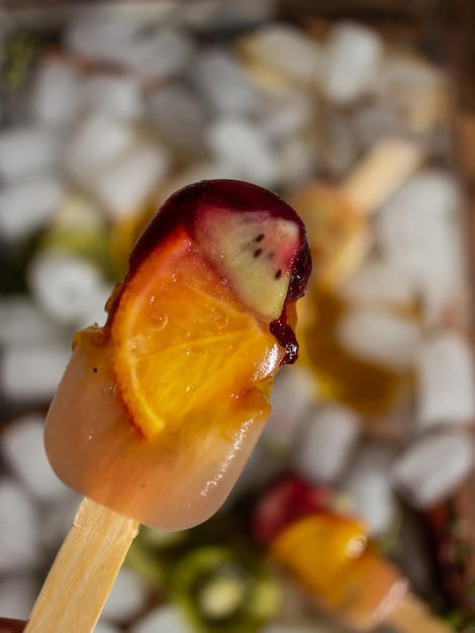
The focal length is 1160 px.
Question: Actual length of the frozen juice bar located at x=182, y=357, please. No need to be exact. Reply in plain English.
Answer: The physical length of the frozen juice bar located at x=182, y=357 comes to roughly 7 centimeters.

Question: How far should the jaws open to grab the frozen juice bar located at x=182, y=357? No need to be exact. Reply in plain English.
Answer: The span of the frozen juice bar located at x=182, y=357 from edge to edge is 4 centimeters.

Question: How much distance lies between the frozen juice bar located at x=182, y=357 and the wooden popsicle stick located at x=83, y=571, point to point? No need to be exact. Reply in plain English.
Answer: The vector from the frozen juice bar located at x=182, y=357 to the wooden popsicle stick located at x=83, y=571 has a length of 5 centimeters.

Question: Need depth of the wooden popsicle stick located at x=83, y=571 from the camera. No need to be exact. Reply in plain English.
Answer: The z-distance from the camera to the wooden popsicle stick located at x=83, y=571 is 23 centimeters.

